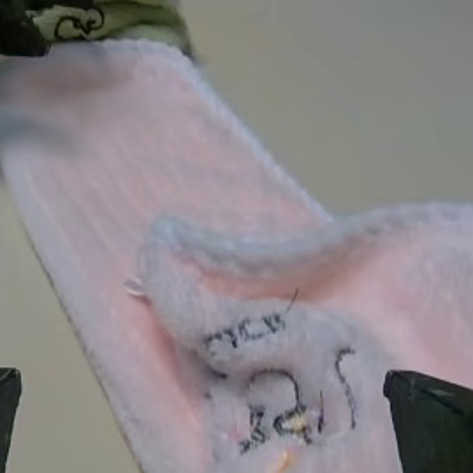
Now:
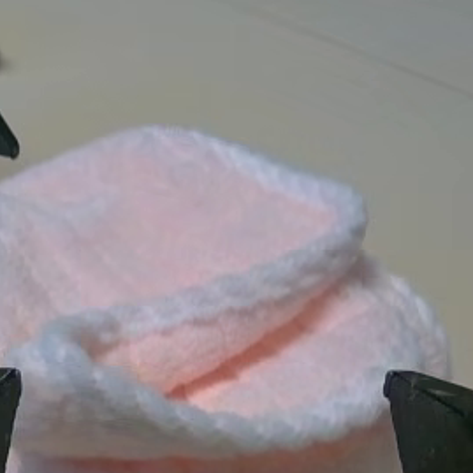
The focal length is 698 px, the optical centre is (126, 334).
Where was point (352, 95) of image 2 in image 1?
out of view
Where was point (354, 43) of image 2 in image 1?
out of view
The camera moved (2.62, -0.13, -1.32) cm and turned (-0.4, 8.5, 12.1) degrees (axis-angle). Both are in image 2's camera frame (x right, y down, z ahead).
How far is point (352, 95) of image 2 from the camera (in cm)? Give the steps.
Match in image 1: out of view, so can't triangulate
Estimated depth ≈ 46.4 cm
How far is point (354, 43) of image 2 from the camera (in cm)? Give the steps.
Match in image 1: out of view, so can't triangulate
Estimated depth ≈ 54.6 cm
